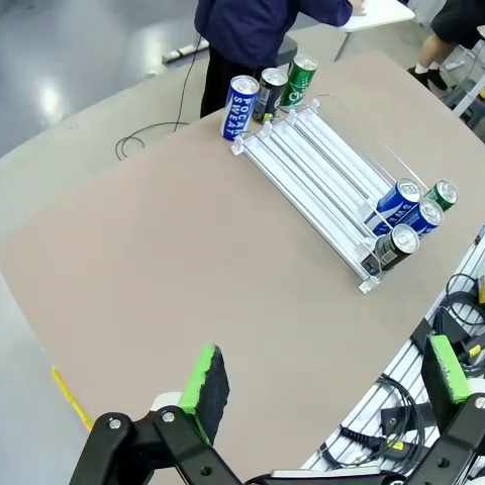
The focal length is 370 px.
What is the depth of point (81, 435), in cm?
106.7
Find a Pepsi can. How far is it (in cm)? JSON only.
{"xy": [423, 217], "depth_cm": 59.2}
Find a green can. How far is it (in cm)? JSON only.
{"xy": [302, 70], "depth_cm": 68.2}
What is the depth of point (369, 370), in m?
0.600
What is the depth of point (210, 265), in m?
0.591
